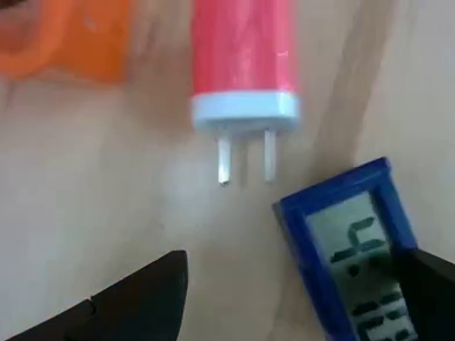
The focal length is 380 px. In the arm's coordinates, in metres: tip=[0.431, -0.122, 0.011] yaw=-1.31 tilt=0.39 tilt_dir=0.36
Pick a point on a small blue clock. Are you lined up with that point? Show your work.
Small blue clock: at (373, 275)
Spot straight below the gripper: (303, 267)
Gap right in the image: about 0.020 m
Gap up in the image: about -0.002 m
Image right, in the arm's axes = (cos(yaw), sin(yaw)) = (cos(-1.31), sin(-1.31)) = (0.258, -0.966)
Image up, in the arm's axes = (-sin(yaw), cos(yaw)) = (0.966, 0.258)
Move = gap right * image right + gap up * image up = 0.020 * (0.258, -0.966) + (-0.002) * (0.966, 0.258) = (0.003, -0.020) m
Goal = tip + move = (0.431, -0.122) + (0.003, -0.020) = (0.434, -0.142) m
Distance to move = sqrt(0.003^2 + (-0.020)^2) = 0.02022 m
Lined up (within 0.02 m)? 0.02022 >= 0.02, so no
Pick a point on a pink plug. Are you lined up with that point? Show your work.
Pink plug: at (244, 67)
Spot straight below the gripper: (303, 267)
Gap right in the image: about -0.017 m
Gap up in the image: about 0.056 m
Image right, in the arm's axes = (cos(yaw), sin(yaw)) = (cos(-1.31), sin(-1.31)) = (0.258, -0.966)
Image up, in the arm's axes = (-sin(yaw), cos(yaw)) = (0.966, 0.258)
Move = gap right * image right + gap up * image up = -0.017 * (0.258, -0.966) + 0.056 * (0.966, 0.258) = (0.050, 0.031) m
Goal = tip + move = (0.431, -0.122) + (0.050, 0.031) = (0.481, -0.091) m
Distance to move = sqrt(0.050^2 + 0.031^2) = 0.059 m
Lined up (within 0.02 m)? 0.059 >= 0.02, so no
